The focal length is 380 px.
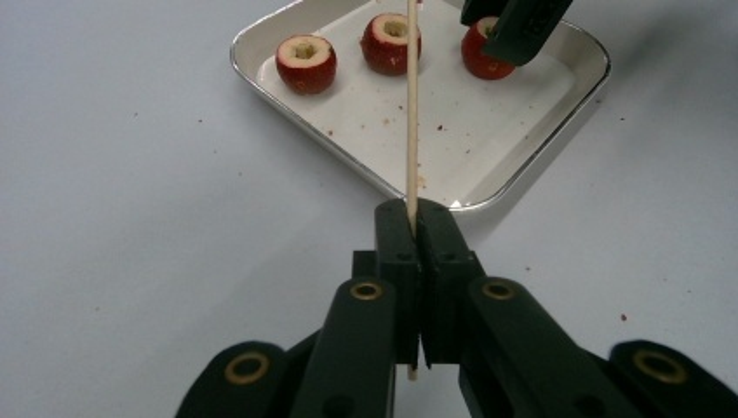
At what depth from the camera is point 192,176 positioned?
0.539ft

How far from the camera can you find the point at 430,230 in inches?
3.37

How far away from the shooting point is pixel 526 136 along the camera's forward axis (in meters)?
0.180

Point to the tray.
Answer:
(488,194)

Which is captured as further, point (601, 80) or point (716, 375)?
point (601, 80)

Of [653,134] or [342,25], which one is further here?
[342,25]

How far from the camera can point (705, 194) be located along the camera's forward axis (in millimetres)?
169

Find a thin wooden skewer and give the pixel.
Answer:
(411, 105)

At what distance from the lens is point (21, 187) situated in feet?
0.521

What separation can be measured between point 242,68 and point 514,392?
0.591 feet

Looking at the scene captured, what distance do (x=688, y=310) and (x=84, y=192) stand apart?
245 mm

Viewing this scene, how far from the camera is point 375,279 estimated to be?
0.074 m

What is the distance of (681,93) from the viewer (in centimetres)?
20.5

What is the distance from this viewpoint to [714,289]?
0.145 metres

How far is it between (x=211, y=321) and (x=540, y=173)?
0.150 m

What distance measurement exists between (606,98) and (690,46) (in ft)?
0.271

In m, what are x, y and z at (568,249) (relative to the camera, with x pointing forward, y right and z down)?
(0.152, 0.080, 0.016)

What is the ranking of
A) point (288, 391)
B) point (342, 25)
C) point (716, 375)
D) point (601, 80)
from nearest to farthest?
point (288, 391) → point (716, 375) → point (601, 80) → point (342, 25)

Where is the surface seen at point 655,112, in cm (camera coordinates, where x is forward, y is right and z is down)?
(19.6, 14.9, -5.1)
